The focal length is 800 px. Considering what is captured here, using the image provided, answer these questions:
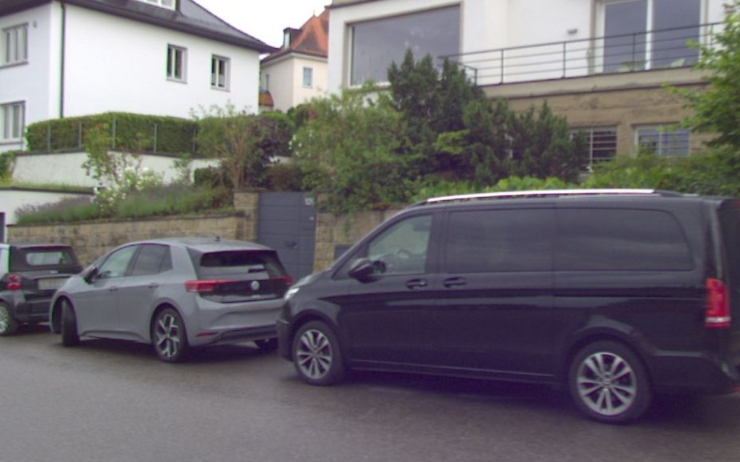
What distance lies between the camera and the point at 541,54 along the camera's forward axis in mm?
18390

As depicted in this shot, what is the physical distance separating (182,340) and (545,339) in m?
4.97

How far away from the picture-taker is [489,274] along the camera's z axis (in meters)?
6.93

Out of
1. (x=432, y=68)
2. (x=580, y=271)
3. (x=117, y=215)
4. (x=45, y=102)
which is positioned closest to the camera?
(x=580, y=271)

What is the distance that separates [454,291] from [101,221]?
46.6ft

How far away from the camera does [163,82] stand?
36.9m

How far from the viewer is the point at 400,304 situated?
765 centimetres

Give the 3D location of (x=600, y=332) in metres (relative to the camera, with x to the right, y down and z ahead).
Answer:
(1.95, 0.84, 6.63)

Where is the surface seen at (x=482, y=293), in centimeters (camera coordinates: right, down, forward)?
(101, 54, 707)

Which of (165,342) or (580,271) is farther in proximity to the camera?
(165,342)

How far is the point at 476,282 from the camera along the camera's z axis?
707cm

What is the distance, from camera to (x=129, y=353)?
11.0 meters

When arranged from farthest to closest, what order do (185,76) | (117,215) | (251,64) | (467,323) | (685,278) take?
1. (251,64)
2. (185,76)
3. (117,215)
4. (467,323)
5. (685,278)

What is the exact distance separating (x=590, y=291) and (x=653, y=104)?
8673 millimetres

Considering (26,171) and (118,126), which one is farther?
(26,171)

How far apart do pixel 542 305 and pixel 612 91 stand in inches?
353

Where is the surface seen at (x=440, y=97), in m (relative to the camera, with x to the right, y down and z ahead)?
(1.34, -2.45, 14.98)

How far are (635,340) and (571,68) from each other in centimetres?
1259

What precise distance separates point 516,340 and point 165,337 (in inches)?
202

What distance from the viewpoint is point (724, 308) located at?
5878mm

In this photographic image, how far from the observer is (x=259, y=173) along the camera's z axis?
1915 cm

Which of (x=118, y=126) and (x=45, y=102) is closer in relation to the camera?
(x=118, y=126)

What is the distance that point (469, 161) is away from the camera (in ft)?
45.8
